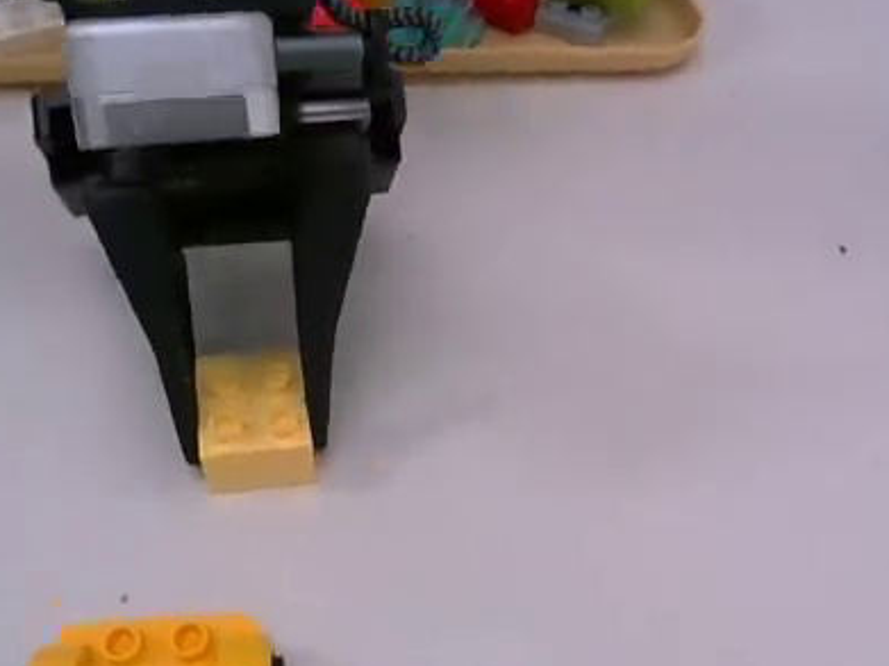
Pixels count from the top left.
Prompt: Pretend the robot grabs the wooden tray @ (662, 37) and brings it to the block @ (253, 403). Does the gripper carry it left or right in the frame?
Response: Left.

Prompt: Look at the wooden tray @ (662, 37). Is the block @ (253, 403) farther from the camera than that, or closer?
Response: Closer.

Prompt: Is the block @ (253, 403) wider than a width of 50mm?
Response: Nope.

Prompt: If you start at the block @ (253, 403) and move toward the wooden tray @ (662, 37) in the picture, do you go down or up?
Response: Up.

